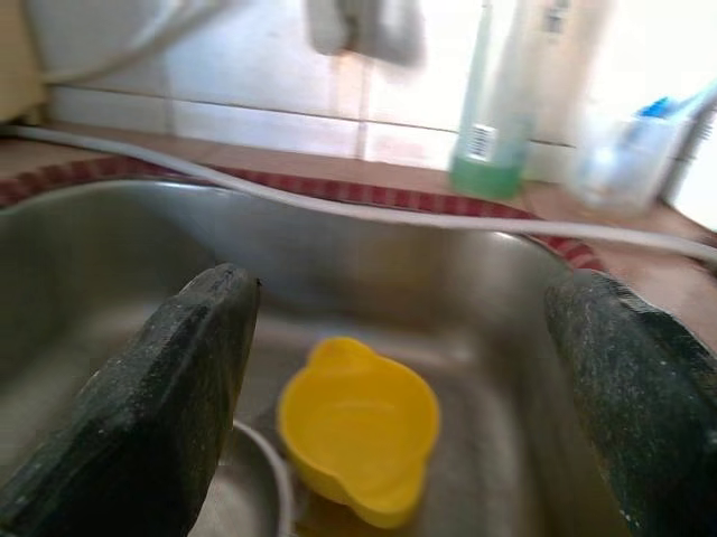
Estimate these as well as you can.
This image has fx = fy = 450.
- I'm about to grab the bowl seen at [356, 427]. How wide is it in millimetres? Answer in a sentence.
- For the bowl seen at [356, 427], the width is 107 millimeters.
- What's the depth to the bowl seen at [356, 427] in millimetres? Answer in a sentence.
- Measured from the camera, the bowl seen at [356, 427] is 326 millimeters away.
